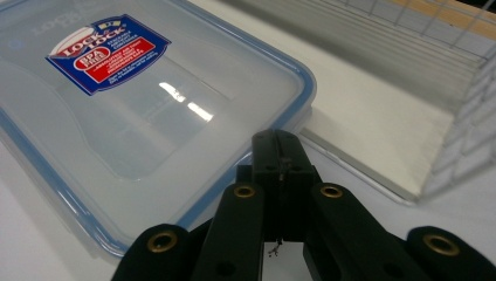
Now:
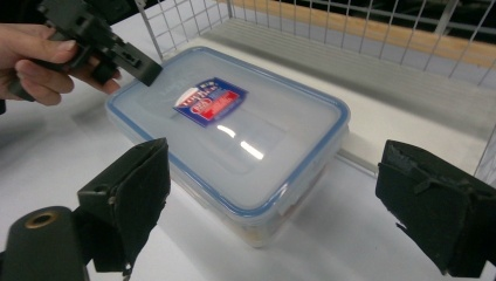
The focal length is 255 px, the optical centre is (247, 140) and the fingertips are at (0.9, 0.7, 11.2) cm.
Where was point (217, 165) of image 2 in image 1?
[96, 158]
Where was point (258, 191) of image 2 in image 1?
[159, 210]
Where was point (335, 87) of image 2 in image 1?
[290, 38]
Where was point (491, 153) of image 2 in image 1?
[459, 131]
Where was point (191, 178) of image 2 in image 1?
[50, 184]
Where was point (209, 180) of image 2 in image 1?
[81, 189]
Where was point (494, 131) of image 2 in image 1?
[462, 104]
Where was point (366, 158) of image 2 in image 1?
[331, 141]
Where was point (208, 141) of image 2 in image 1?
[92, 118]
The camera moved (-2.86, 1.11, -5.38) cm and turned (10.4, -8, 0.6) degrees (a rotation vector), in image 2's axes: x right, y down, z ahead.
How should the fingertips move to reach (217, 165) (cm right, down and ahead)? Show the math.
In image 1: (96, 158)
Lens distortion: small
Corrected for the turn = (96, 158) rotated by (-10.4, 8, -0.6) degrees = (138, 204)
Shift in x = 138 - 217 = -79 px
Pixels from centre = 138 - 247 = -109 px
Depth = (focal length × move right - pixels from centre × move ahead) / shift = (255 × (-2.86) - (-109) × (-5.38)) / (-79) = (-729.3 - 586.42) / (-79) = -1315.72 / (-79) = 16.7 cm
Right of the camera = (x - centre x) × depth / focal length = (217 - 247) × 16.7 / 255 = -2.0 cm
Down from the camera = (y - centre y) × depth / focal length = (165 - 140) × 16.7 / 255 = 1.6 cm
From the fingertips = (right, down, depth) - fingertips = (-2.0, 1.6, 16.7) - (0.9, 0.7, 11.2) = (-2.9, 0.9, 5.5) cm
Between the fingers? no
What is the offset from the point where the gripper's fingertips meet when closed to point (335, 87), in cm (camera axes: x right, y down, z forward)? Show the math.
In image 1: (290, 38)
Lens distortion: small
Corrected for the turn = (290, 38) rotated by (-10.4, 8, -0.6) degrees = (324, 86)
Shift in x = 324 - 335 = -11 px
Pixels from centre = 324 - 247 = 77 px
Depth = (focal length × move right - pixels from centre × move ahead) / shift = (255 × (-2.86) - 77 × (-5.38)) / (-11) = (-729.3 - (-414.26)) / (-11) = -315.04 / (-11) = 28.6 cm
Right of the camera = (x - centre x) × depth / focal length = (335 - 247) × 28.6 / 255 = 9.9 cm
Down from the camera = (y - centre y) × depth / focal length = (87 - 140) × 28.6 / 255 = -5.9 cm
From the fingertips = (right, down, depth) - fingertips = (9.9, -5.9, 28.6) - (0.9, 0.7, 11.2) = (9.0, -6.6, 17.4) cm
Between the fingers? no
